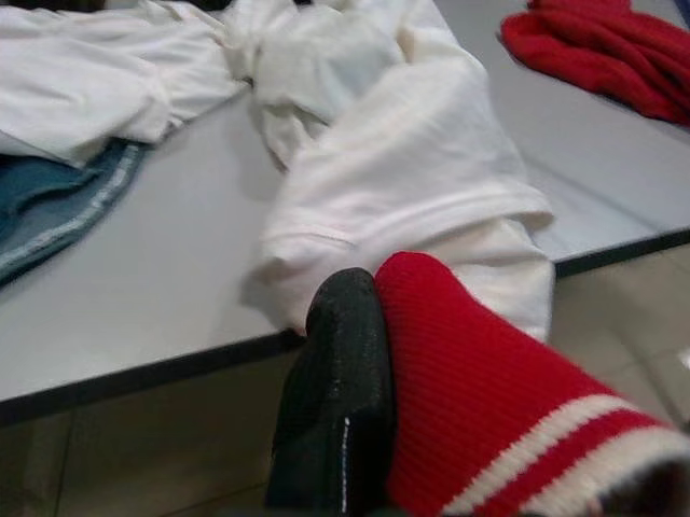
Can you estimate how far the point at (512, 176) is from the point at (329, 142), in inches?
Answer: 4 in
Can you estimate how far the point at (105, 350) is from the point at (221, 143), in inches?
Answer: 7 in
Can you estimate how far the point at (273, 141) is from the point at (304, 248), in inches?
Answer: 6 in
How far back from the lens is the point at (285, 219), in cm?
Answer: 19 cm
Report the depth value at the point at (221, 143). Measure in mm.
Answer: 328 mm
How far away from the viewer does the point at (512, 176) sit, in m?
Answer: 0.24 m
